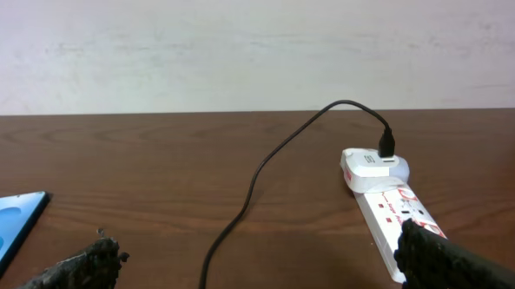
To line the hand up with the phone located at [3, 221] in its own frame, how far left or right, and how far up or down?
Left: 296 mm, down: 142 mm.
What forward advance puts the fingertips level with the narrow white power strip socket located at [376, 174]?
About 213 mm.
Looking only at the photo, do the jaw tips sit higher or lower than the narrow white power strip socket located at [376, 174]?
Lower.
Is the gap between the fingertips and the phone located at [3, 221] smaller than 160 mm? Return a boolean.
False
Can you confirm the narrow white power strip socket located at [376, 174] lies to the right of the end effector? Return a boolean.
True
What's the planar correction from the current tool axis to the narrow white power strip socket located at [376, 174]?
Right: 146 mm, down: 83 mm.
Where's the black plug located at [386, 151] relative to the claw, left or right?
Right.
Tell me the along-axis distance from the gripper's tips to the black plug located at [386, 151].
About 232 mm.
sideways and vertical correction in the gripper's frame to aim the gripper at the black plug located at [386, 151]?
Right: 161 mm, down: 62 mm.
